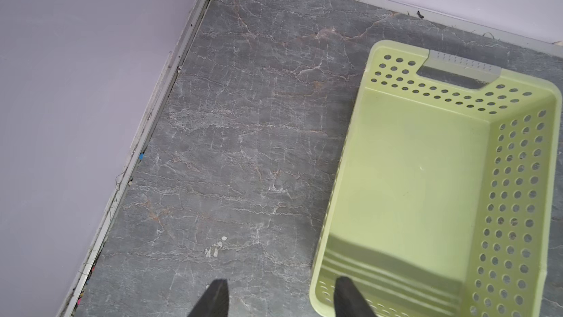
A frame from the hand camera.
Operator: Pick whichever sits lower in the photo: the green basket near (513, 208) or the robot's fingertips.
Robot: The robot's fingertips are lower in the photo.
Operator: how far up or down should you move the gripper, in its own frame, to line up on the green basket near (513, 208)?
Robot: The gripper should go 7.8cm down.
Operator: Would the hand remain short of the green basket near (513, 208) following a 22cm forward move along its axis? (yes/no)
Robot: no
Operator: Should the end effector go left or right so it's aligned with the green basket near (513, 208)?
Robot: Right, as far as I can tell.
